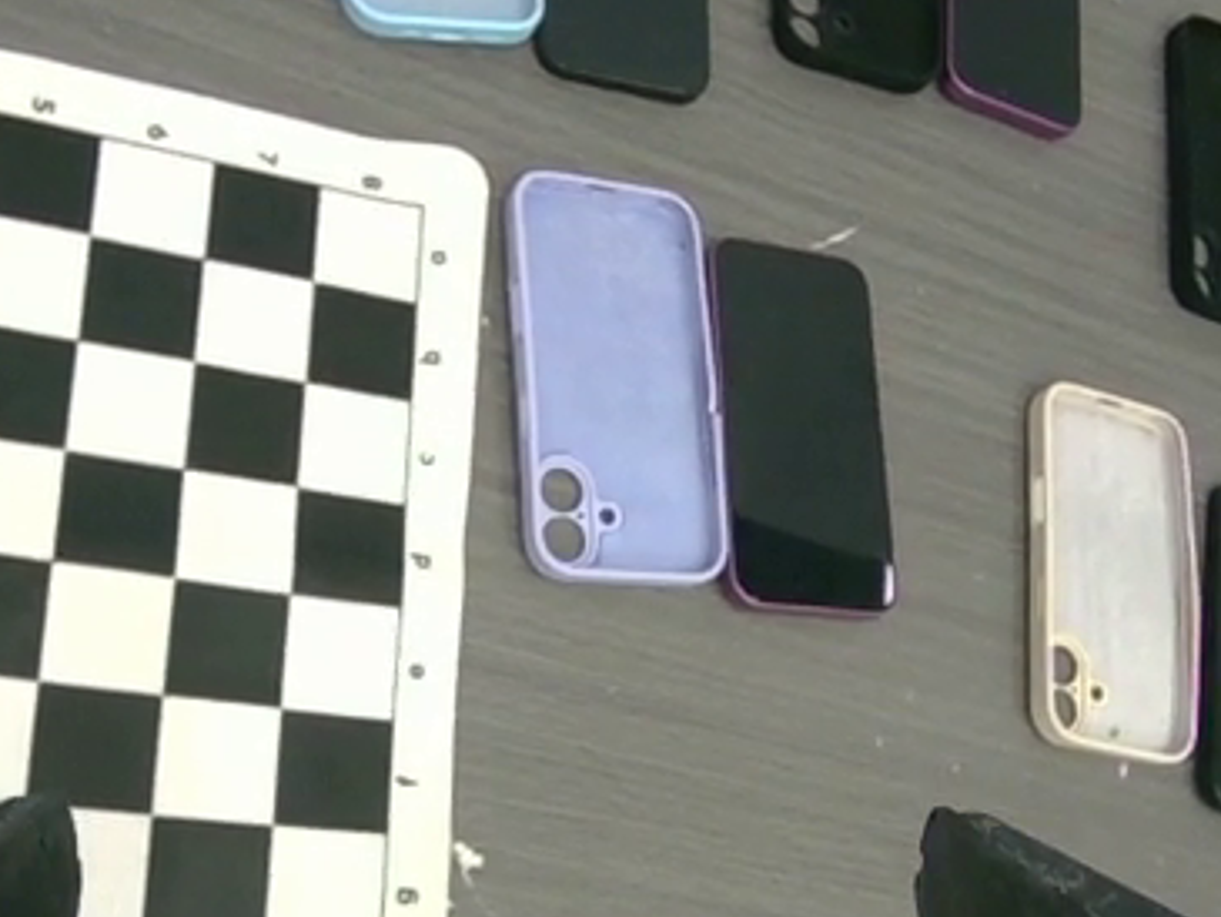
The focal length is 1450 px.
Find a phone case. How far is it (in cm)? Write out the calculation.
Pixel: (620, 483)
Endpoints: (607, 182), (625, 580)
Size in the image = √((625 - 607)² + (580 - 182)²) = 398 px
True size ≈ 15.2 cm
Depth = focal length × true size / size in the image = 1450 × 15.2 / 398 = 55.4 cm
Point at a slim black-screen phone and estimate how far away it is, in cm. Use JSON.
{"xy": [807, 493], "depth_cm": 53.9}
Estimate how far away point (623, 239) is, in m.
0.537
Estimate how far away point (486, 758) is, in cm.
48.0
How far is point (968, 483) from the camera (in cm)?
57.6
